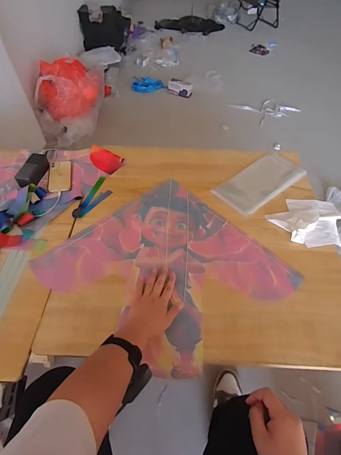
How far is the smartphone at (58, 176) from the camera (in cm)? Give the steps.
Edges: (60, 161), (60, 192)
Real size across the line of sight: about 11.1 cm
Size in the image = 192 - 161 = 31 px
Focal length: about 260 px
Distance = focal length * real size / size in the image = 260 * 11.1 / 31 = 93.1 cm
